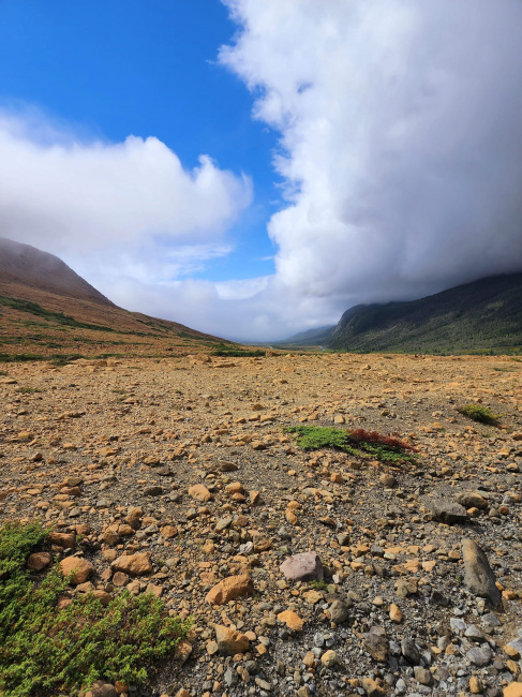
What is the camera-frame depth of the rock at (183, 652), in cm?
332.8
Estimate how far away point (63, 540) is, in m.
4.512
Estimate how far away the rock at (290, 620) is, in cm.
367.2
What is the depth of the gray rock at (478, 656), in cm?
337.1
